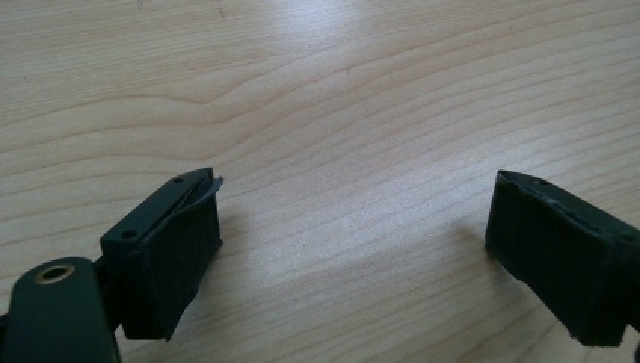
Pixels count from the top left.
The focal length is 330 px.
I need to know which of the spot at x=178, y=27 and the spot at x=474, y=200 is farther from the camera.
Looks like the spot at x=178, y=27.
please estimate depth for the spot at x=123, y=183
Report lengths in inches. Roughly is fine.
Estimated at 4 inches.
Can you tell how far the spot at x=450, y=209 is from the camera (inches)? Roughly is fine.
Close to 4 inches.
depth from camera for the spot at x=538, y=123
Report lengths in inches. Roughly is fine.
It's about 5 inches away.
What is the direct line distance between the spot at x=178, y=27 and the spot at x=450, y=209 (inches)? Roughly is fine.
About 5 inches.
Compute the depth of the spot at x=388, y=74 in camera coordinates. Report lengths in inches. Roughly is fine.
Roughly 5 inches from the viewpoint.
